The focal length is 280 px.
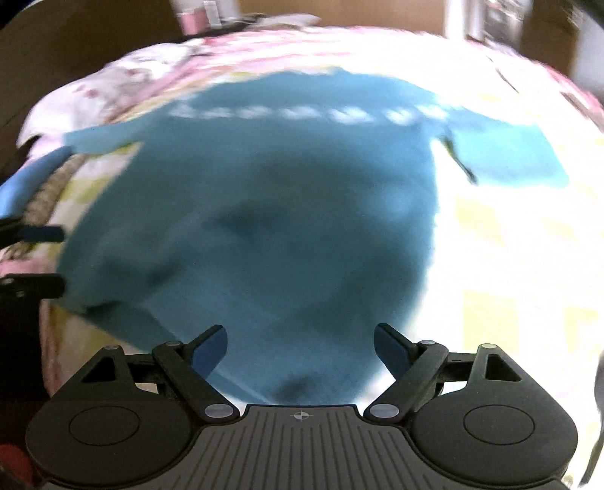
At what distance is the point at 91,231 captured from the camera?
0.911 feet

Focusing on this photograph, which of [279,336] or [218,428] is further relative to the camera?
[279,336]

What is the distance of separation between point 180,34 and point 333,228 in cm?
160.3

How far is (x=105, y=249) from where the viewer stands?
0.837 feet

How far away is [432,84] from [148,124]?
54.7 cm

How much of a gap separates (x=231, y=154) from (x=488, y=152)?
304 mm

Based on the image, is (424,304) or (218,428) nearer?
(218,428)

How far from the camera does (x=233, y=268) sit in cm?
21.8

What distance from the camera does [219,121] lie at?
373 mm

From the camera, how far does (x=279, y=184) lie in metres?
0.27

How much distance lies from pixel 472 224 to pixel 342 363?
0.587 ft

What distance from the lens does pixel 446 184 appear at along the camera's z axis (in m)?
0.26

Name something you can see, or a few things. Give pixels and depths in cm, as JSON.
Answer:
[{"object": "bedspread", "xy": [509, 264], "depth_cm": 20.0}]

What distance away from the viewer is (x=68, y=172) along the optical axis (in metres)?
0.40

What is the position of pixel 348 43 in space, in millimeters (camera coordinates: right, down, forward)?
(143, -686, 689)

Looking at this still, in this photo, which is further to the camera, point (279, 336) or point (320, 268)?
point (320, 268)

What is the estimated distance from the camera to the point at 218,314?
0.20 meters

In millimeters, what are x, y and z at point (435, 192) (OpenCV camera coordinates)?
(123, -63, 236)
